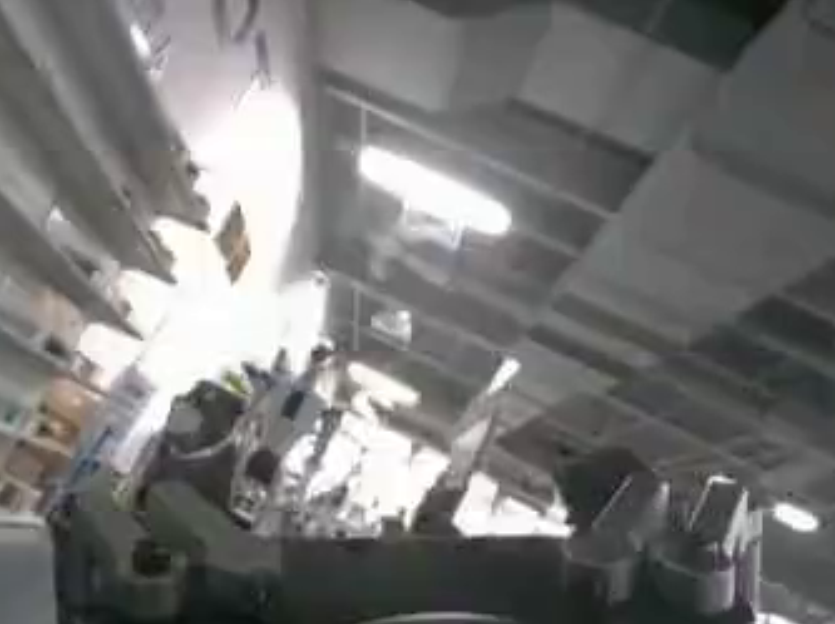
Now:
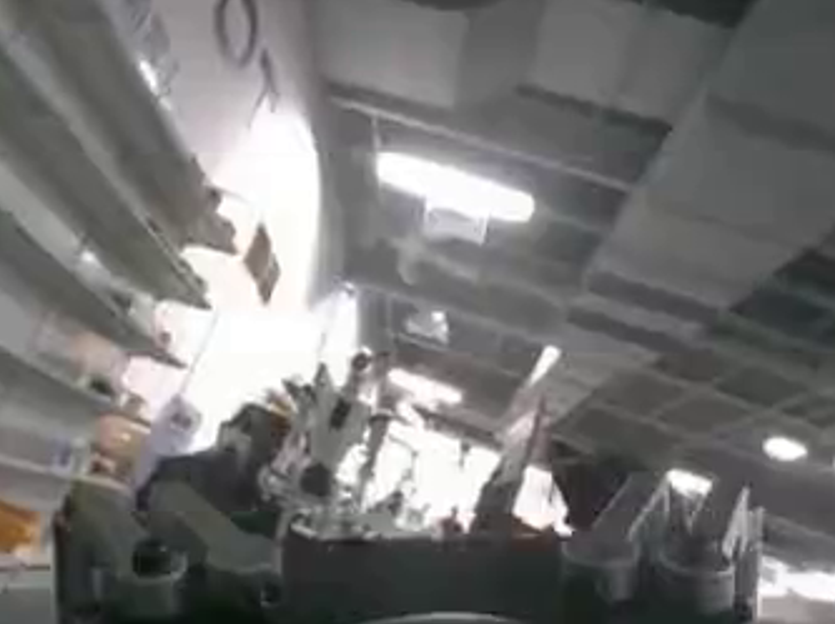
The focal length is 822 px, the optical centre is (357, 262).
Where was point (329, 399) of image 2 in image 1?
[285, 387]
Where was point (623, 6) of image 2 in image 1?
[621, 34]
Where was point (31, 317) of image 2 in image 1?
out of view
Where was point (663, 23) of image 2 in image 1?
[658, 57]
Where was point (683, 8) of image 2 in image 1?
[679, 45]
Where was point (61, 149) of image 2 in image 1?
[41, 106]
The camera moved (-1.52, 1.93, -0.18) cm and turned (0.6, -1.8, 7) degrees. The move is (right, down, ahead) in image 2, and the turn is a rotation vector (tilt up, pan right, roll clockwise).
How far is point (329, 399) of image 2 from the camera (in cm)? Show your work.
In image 1: (285, 387)
Lens distortion: small
Without the rotation = (285, 387) rotated by (-0.6, 1.8, -7) degrees = (327, 402)
Shift in y = 402 − 399 = 3 px, too small to triangulate
Depth ≈ 465.9 cm
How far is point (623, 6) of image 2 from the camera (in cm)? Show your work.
In image 1: (621, 34)
Lens distortion: small
Without the rotation = (621, 34) rotated by (-0.6, 1.8, -7) degrees = (619, 9)
Shift in x = 619 − 623 = -4 px, too small to triangulate
Depth ≈ 400.6 cm
